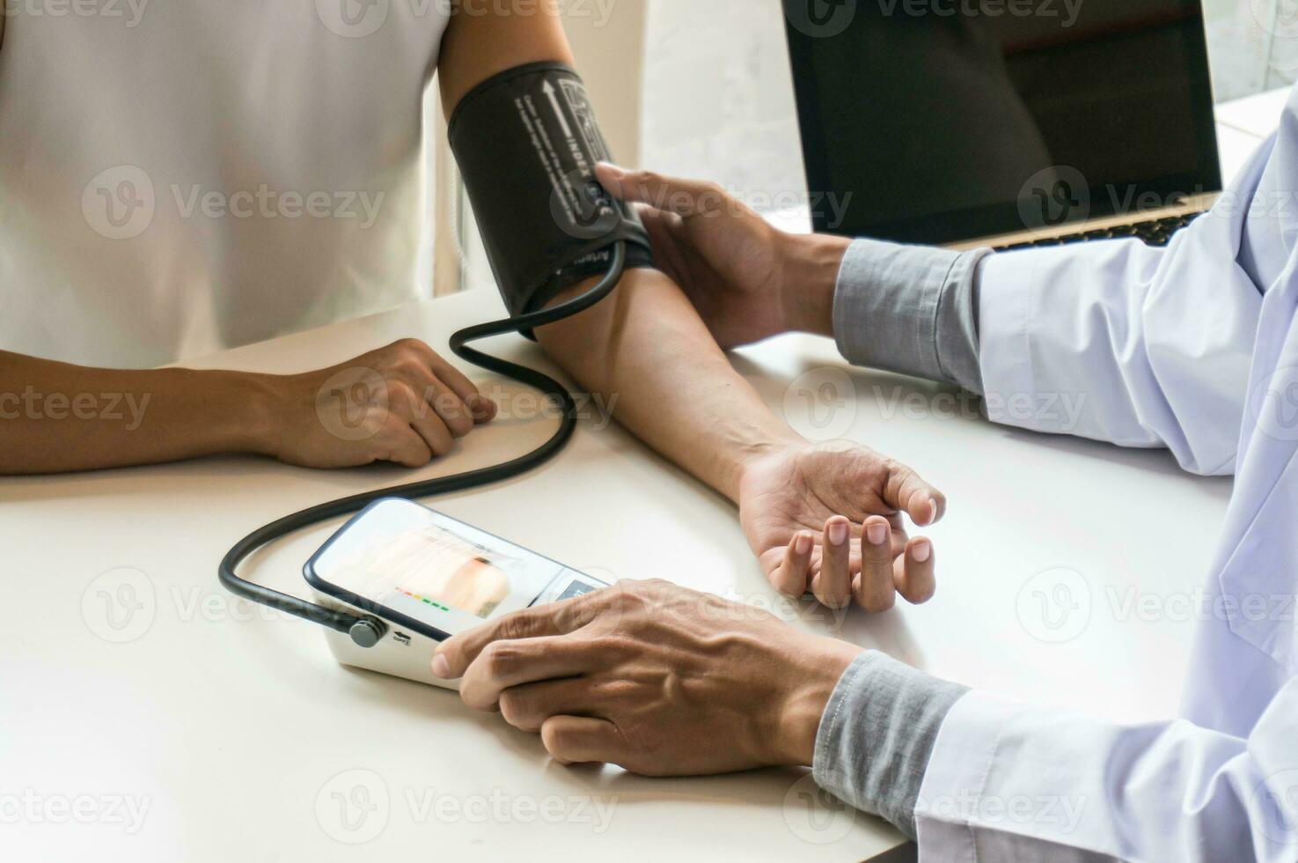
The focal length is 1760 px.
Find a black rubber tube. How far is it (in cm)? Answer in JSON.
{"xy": [429, 483], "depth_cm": 88.9}
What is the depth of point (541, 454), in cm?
91.8
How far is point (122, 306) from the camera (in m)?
1.047
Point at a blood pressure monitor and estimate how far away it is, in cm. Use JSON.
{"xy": [426, 584], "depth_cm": 79.0}
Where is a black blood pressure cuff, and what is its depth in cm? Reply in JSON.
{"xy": [541, 185], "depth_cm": 100.7}
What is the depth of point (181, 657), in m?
0.781
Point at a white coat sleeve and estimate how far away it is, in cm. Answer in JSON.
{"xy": [1140, 328], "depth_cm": 92.1}
